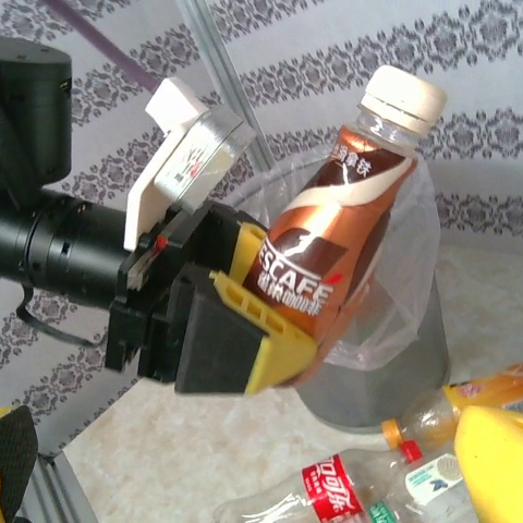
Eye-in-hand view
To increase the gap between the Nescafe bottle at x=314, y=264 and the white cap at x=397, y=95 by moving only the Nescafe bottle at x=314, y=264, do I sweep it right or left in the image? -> left
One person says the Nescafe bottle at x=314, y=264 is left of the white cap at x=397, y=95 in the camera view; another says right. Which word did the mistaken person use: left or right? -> right
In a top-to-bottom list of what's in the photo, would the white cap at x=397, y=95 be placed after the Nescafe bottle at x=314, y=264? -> no
